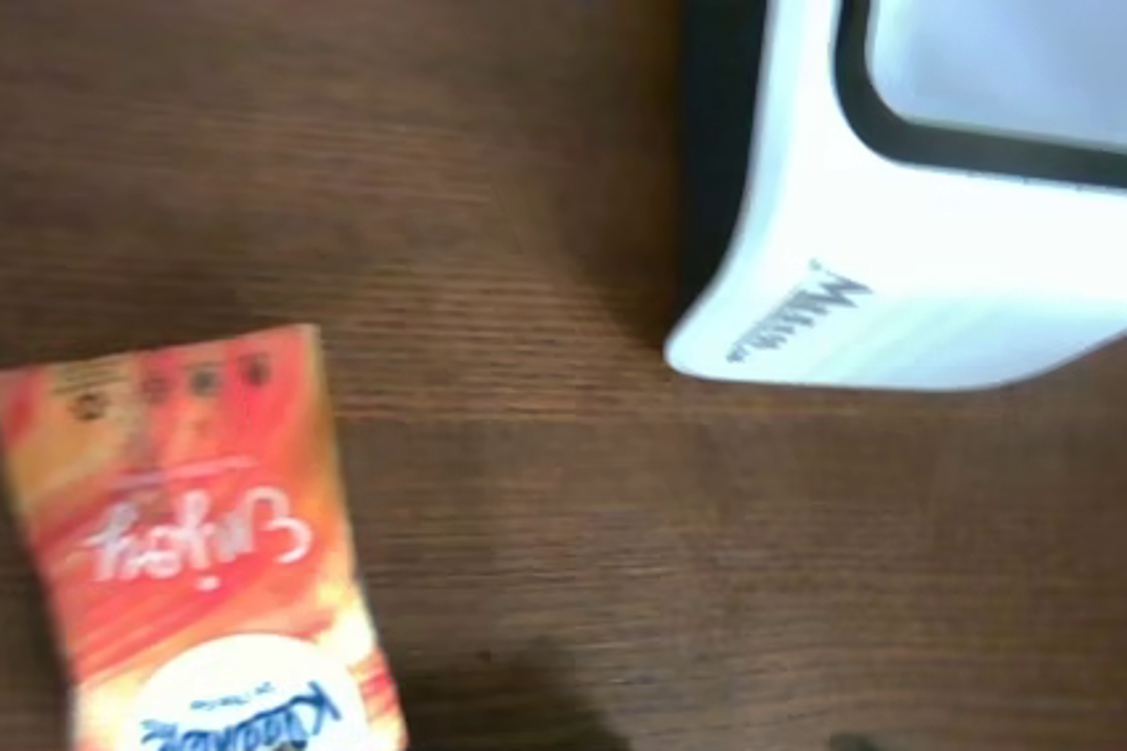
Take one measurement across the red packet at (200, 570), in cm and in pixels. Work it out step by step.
Physical span ≈ 4.6 cm
Edges: (49, 603), (350, 539)
Span in the image = √((350 − 49)² + (603 − 539)²) = 308 px
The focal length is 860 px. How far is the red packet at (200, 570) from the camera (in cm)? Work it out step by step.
Distance from the camera = focal length × physical span / span in the image = 860 × 4.6 / 308 = 12.8 cm
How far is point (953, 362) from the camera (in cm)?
18.0
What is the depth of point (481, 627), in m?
0.178
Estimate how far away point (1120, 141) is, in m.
0.140
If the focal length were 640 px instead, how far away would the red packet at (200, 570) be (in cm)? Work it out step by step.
Distance from the camera = focal length × physical span / span in the image = 640 × 4.6 / 308 = 9.6 cm
